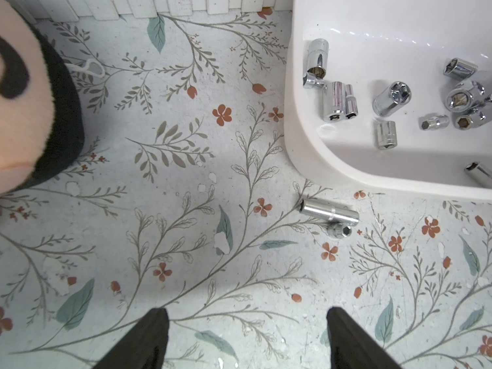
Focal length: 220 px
The left/right gap between the gripper fingers and the plush doll at [16, 108] measures 109 mm left.
The fingertips would draw level with the plush doll at [16, 108] after a forward move of 45 mm.
As shown by the wrist cam, the gripper reaches the plush doll at [16, 108] in aim by moving up.
